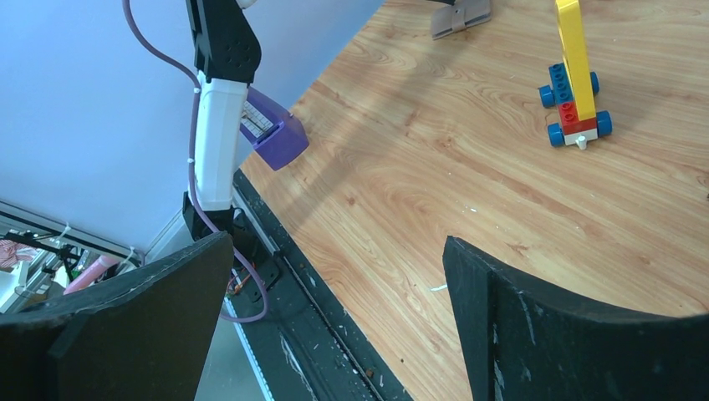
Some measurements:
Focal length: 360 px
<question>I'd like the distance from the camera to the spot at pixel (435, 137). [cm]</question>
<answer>54.6</answer>
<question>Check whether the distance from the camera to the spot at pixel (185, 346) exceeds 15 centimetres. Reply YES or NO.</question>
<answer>NO</answer>
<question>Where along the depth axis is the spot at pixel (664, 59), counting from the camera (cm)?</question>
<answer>41.3</answer>
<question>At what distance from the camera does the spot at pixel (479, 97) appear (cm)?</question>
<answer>53.5</answer>
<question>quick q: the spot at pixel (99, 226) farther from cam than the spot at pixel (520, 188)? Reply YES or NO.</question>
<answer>YES</answer>
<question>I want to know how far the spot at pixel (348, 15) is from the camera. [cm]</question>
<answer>83.7</answer>
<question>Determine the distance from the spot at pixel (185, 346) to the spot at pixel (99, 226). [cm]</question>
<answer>85.1</answer>
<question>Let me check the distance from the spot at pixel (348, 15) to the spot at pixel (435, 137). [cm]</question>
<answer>46.5</answer>
